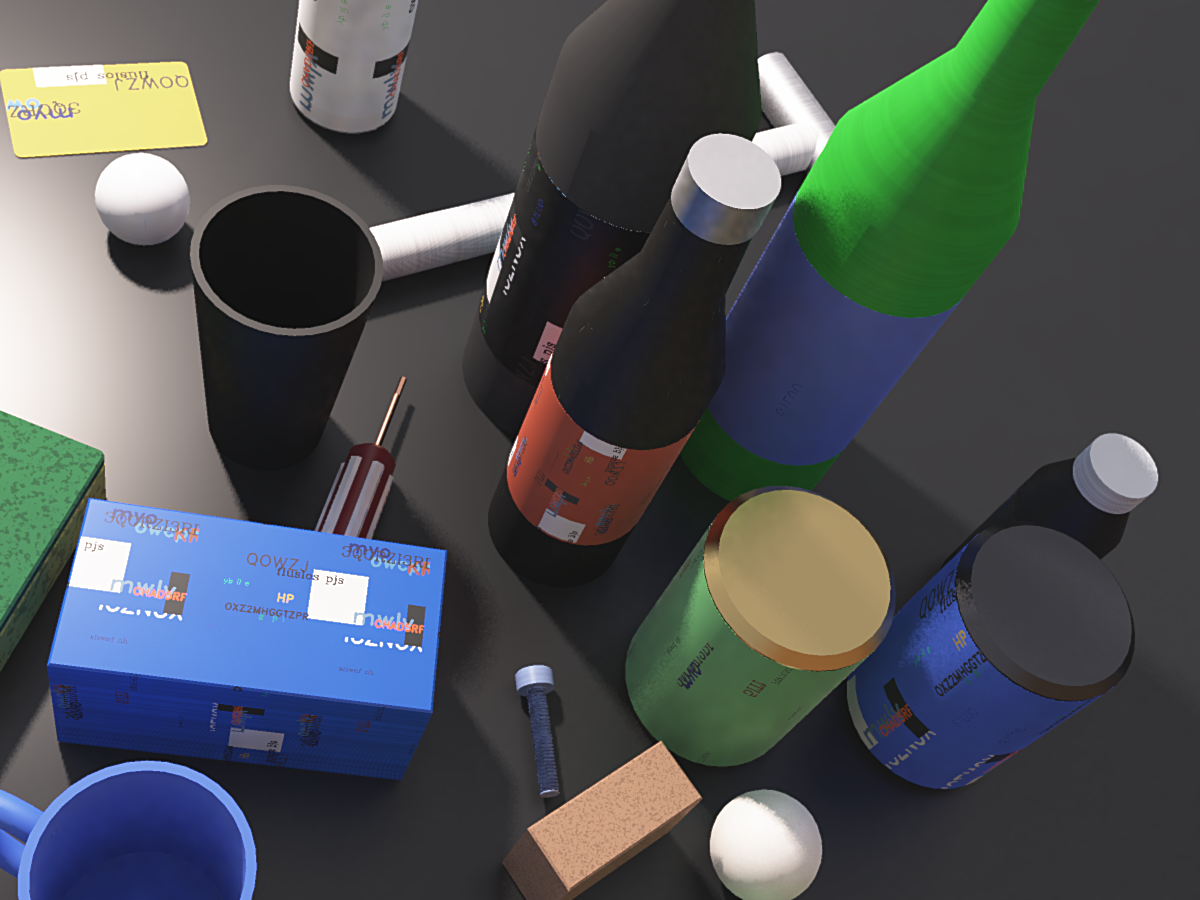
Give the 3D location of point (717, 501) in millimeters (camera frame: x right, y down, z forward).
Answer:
(54, 24, 655)

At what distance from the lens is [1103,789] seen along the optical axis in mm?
630

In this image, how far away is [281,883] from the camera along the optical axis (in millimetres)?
518

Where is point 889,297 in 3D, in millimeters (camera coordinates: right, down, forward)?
(106, -56, 527)

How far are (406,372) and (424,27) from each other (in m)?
0.22

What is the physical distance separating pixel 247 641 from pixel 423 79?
36.5 centimetres

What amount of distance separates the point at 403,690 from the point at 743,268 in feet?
1.09

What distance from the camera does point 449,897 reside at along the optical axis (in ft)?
1.74

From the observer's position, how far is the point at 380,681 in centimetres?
49.0

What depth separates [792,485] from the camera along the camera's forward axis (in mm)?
644

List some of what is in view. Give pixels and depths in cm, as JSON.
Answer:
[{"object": "can", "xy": [991, 656], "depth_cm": 52.0}, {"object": "ball", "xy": [765, 846], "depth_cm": 53.1}]

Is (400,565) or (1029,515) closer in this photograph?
(400,565)

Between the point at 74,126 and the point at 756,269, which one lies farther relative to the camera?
the point at 74,126

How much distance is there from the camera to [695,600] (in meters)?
0.52

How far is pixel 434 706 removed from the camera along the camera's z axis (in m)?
0.57

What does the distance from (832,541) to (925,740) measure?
4.18 inches

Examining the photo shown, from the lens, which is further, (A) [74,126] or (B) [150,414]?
(A) [74,126]

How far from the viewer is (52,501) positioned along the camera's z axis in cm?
53.4
